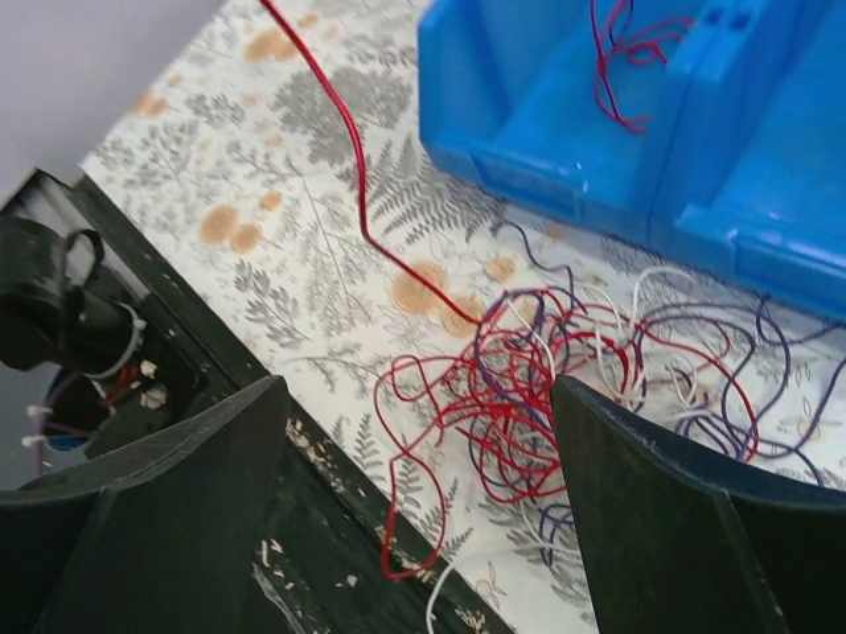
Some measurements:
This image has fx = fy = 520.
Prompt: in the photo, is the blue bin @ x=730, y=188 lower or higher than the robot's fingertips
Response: Higher

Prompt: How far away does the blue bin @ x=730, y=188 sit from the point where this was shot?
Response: ~30.2 centimetres

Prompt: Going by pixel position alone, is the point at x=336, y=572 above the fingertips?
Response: No

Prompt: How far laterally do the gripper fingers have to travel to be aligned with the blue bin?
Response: Right: 18.1 centimetres

